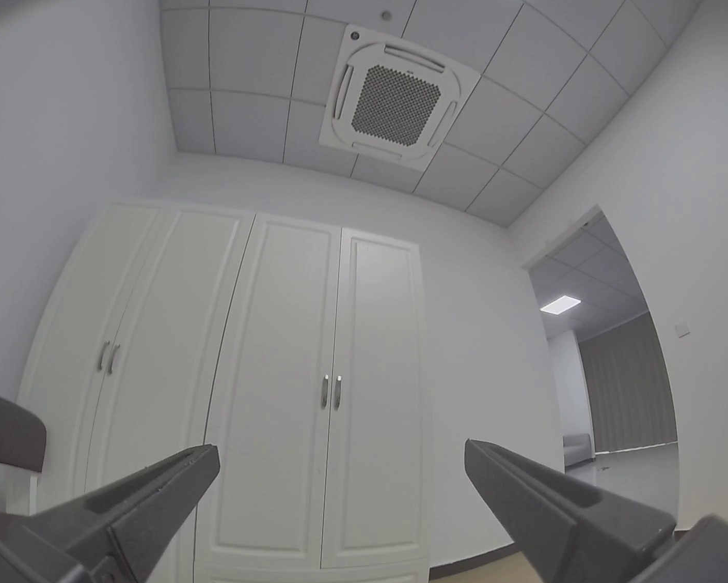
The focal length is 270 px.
* **the spot at x=265, y=413 z distance from camera:** 77cm
* **the spot at x=408, y=113 observed depth:** 178cm
* **which farther the spot at x=259, y=166 or the spot at x=295, y=107:** the spot at x=259, y=166
* **line length the spot at x=486, y=515 to the spot at x=308, y=309:** 171cm
* **lens-to-spot at x=308, y=309 distance:** 99cm
